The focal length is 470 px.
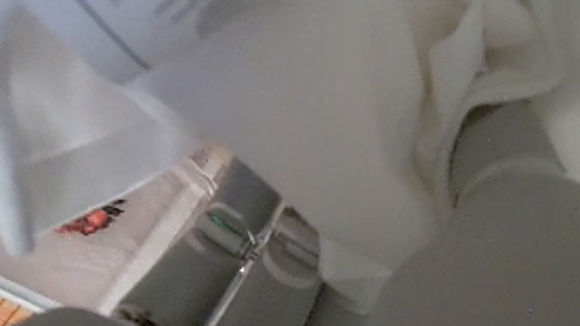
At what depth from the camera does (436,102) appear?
9.1 cm

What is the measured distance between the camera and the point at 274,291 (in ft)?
0.37

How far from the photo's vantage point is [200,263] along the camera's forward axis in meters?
0.11

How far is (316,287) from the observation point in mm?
118

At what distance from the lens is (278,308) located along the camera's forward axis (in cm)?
11.1

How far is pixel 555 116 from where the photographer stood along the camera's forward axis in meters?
0.10

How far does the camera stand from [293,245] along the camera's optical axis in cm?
12.1

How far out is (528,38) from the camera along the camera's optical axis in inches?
3.67

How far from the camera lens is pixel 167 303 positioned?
4.02 inches

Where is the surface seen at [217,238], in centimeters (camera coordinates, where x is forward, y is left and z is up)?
(11.9, 1.8, -1.8)
